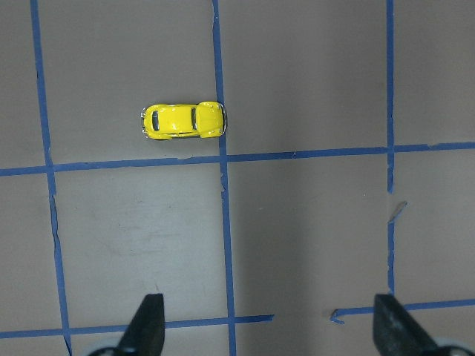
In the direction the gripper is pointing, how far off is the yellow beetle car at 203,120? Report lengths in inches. 11.7 inches more.
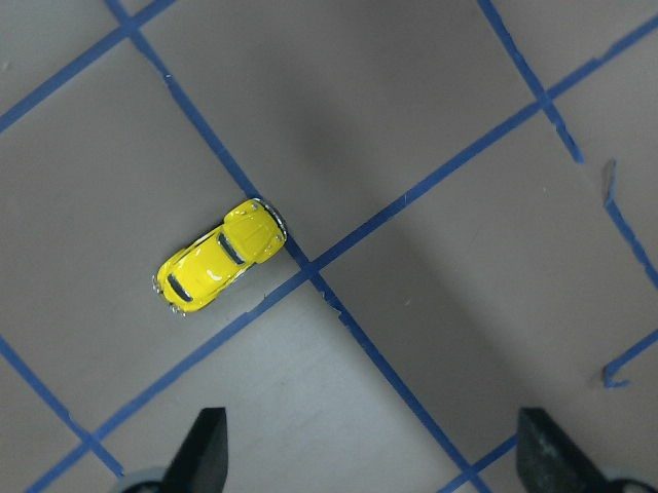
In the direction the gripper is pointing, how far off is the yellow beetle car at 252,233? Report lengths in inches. 7.7 inches more.
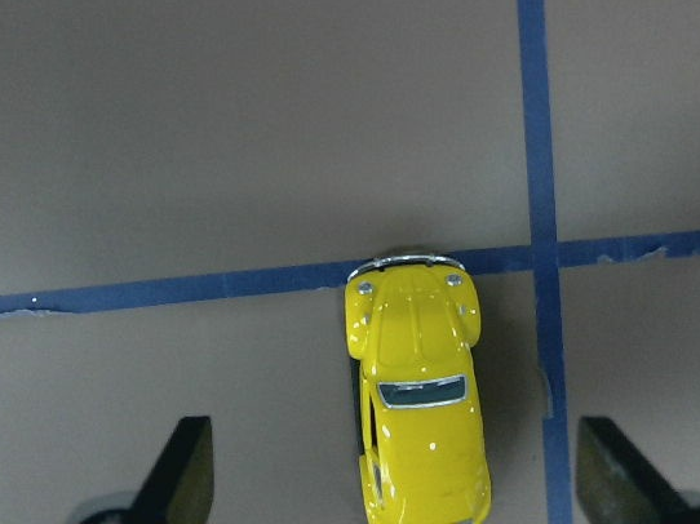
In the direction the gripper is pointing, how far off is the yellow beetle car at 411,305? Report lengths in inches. 1.4 inches more.
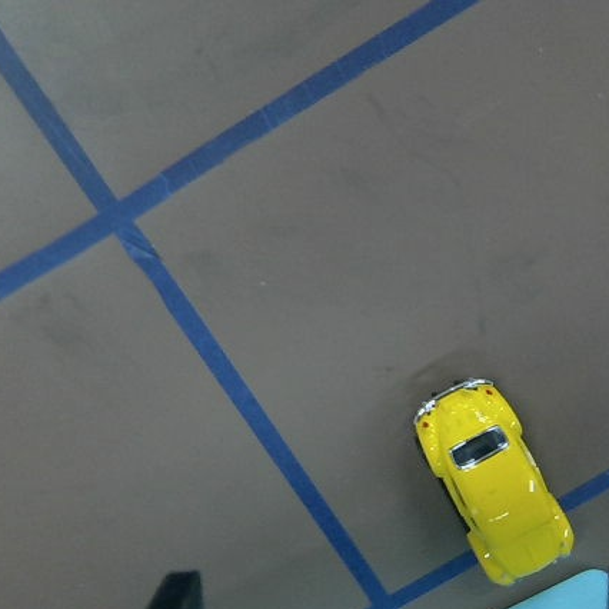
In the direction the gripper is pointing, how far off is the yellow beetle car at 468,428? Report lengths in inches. 5.5 inches more.
